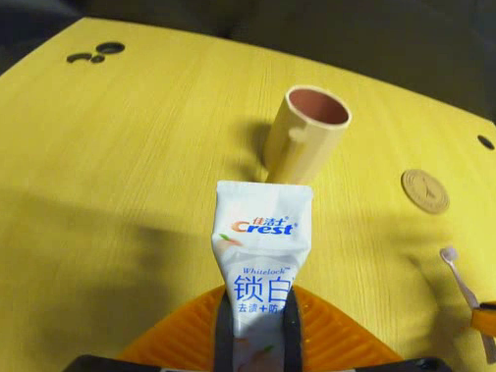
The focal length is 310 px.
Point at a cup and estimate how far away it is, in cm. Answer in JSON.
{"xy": [305, 103], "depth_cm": 35.3}
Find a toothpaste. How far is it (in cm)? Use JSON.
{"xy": [261, 226], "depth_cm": 14.3}
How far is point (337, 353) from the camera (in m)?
0.083
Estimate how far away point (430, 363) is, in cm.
6.3
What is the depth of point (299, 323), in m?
0.104
